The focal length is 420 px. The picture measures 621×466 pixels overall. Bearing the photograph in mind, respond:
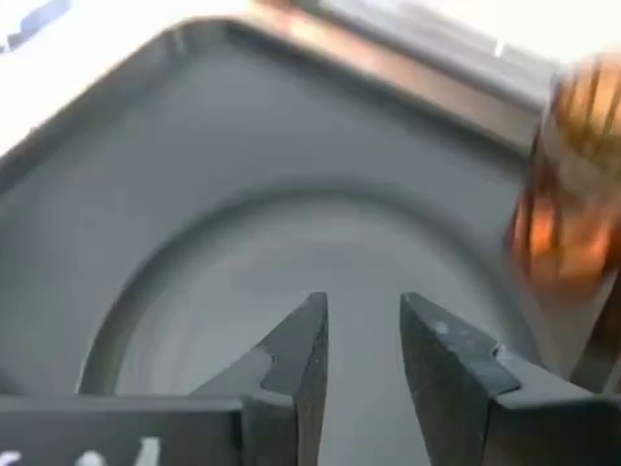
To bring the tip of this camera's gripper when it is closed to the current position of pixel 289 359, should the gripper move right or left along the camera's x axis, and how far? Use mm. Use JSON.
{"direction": "left", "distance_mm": 19}

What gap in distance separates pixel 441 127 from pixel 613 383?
0.209 meters

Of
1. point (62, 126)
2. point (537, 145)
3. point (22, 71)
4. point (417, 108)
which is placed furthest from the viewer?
point (22, 71)

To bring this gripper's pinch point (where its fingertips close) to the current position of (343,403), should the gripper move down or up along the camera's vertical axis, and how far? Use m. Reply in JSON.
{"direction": "down", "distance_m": 0.080}

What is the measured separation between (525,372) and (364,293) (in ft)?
0.693

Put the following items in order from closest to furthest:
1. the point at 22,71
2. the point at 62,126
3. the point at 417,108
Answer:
the point at 417,108, the point at 62,126, the point at 22,71

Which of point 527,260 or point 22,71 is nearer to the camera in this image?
point 527,260

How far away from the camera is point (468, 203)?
0.293 meters

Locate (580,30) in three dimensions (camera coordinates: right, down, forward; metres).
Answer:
(0.247, -0.185, 0.370)

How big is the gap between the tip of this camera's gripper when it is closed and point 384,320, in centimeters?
16.1

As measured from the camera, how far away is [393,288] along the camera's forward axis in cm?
27.2

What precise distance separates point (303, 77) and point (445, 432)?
1.169ft

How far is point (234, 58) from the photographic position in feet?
1.344

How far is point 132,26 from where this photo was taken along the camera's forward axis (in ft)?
1.503

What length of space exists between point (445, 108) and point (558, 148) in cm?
13.6

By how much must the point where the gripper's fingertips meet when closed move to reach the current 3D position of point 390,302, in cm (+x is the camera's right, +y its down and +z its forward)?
(3.5, 2.5, 15.9)

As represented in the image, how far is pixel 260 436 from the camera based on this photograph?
0.139 ft

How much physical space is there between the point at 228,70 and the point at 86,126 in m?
0.139

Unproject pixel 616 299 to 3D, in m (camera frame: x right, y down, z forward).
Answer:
(0.182, 0.040, 0.239)

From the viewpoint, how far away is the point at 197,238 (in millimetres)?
284

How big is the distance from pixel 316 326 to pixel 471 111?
0.303 metres

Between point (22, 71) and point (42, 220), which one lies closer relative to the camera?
point (42, 220)

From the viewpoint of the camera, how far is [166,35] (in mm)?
417

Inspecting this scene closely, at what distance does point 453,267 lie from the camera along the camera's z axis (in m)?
0.271

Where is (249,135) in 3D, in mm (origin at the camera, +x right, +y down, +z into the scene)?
(-51, -82, 357)

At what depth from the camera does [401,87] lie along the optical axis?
355 mm

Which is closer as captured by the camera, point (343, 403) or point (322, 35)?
point (343, 403)
